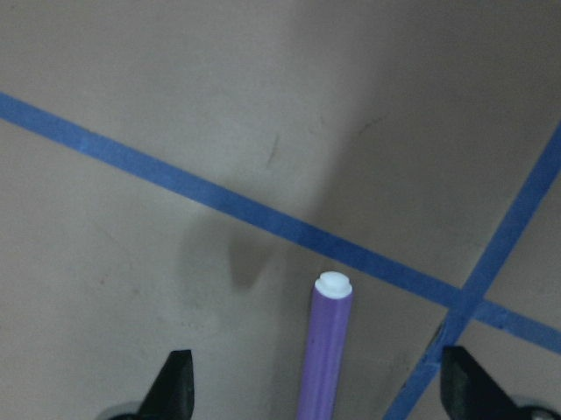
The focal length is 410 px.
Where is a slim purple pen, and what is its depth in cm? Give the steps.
Pixel: (326, 350)
Endpoints: (306, 344), (343, 349)
Size in pixels = √((343 - 306)² + (349 - 344)²) = 37 px
Real size ≈ 1.6 cm
Distance from the camera = focal length · real size / size in pixels = 410 · 1.6 / 37 = 17.7 cm
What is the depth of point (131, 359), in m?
0.190
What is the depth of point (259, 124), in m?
0.158
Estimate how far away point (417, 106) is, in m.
0.153
